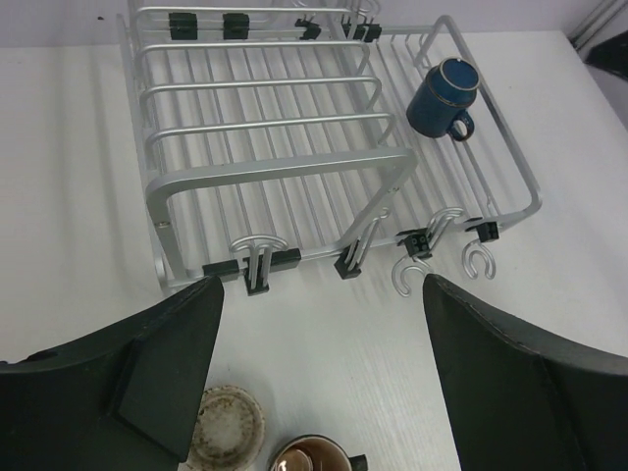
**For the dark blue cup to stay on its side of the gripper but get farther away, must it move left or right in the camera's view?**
right

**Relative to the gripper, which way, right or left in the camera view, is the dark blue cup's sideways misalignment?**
right

